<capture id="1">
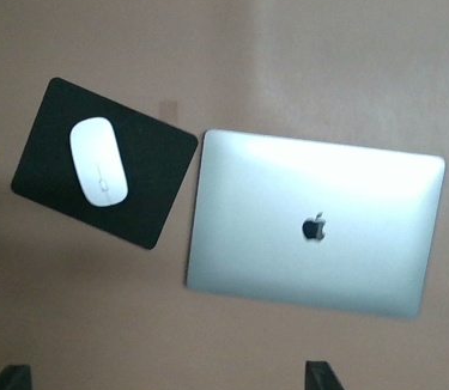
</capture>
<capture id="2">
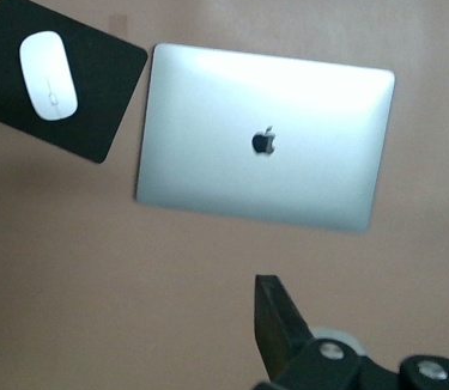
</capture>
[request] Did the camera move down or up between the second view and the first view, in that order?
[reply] Up.
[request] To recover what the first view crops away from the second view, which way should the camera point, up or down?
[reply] Down.
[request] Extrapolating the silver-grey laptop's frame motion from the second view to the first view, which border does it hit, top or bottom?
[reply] Bottom.
